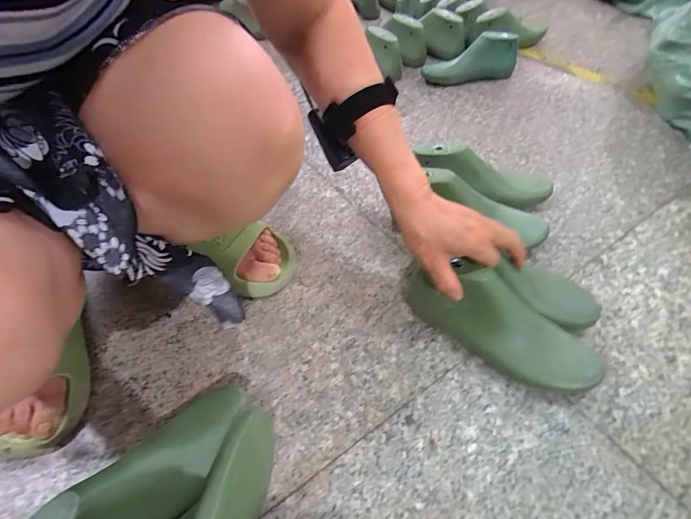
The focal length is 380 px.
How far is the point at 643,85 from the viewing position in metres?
0.70

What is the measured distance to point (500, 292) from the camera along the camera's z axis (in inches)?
15.24

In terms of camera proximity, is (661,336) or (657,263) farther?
(657,263)

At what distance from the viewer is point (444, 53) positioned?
0.83 metres

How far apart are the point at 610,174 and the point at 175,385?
26.44 inches

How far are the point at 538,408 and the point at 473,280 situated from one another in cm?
14.1

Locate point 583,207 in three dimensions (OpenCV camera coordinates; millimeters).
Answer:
(347, -76, 551)

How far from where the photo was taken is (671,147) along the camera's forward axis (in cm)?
61.5

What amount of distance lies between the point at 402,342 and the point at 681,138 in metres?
0.59

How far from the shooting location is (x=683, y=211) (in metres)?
0.53

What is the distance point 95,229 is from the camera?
21.5cm

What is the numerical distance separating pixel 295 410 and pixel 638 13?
3.949 ft

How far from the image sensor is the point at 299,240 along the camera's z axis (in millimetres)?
536

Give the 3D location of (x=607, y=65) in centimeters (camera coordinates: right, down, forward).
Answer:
(58.3, -43.2, 84.2)

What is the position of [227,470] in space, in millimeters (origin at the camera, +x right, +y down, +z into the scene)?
(-91, 162, 291)

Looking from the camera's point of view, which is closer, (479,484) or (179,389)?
(479,484)

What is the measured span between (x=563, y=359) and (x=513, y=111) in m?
0.51

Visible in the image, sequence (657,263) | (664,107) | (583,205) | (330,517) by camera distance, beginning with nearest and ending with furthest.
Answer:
(330,517)
(657,263)
(583,205)
(664,107)

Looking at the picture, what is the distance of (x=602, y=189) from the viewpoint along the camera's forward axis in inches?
22.09

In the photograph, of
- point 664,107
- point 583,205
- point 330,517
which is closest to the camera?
point 330,517

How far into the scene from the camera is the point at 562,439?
359mm

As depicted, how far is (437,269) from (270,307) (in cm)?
21.3

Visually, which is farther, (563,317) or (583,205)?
(583,205)
